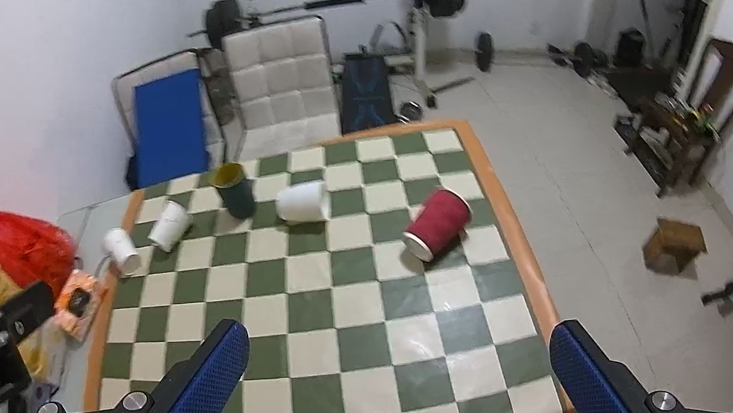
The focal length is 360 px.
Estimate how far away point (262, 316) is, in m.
0.57
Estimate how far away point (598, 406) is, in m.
0.07
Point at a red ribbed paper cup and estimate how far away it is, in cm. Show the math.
Pixel: (439, 222)
Edges: (414, 254), (459, 195)
Apparent size = sqrt((459 - 414)^2 + (254 - 195)^2) = 74 px
True size: about 12.7 cm
Depth = focal length * true size / apparent size = 360 * 12.7 / 74 = 61.8 cm
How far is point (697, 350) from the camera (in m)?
1.13
